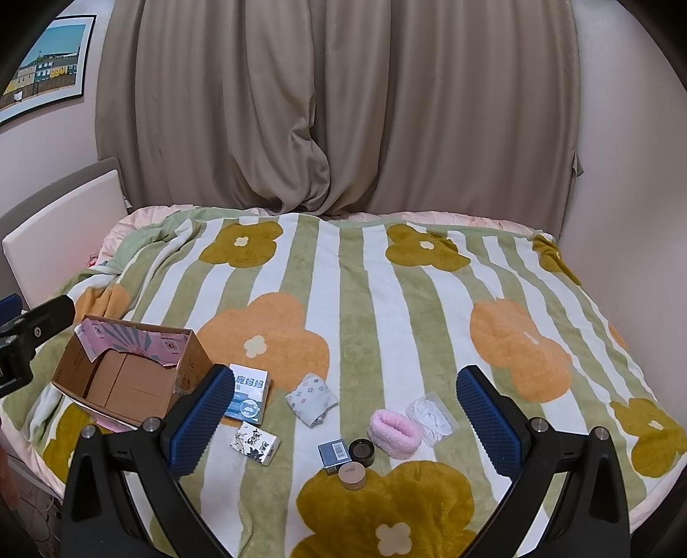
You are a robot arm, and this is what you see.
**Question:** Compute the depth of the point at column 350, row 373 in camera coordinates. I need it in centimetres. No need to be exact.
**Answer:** That's 43 cm.

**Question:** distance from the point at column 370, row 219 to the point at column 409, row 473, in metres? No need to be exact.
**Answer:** Roughly 0.84 m.

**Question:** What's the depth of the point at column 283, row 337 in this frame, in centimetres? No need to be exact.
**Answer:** Maybe 48 cm.

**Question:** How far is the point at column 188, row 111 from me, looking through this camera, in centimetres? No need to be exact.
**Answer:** I'd say 74 cm.

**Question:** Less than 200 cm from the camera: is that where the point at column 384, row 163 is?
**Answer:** yep

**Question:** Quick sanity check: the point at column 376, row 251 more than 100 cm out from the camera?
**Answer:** nope

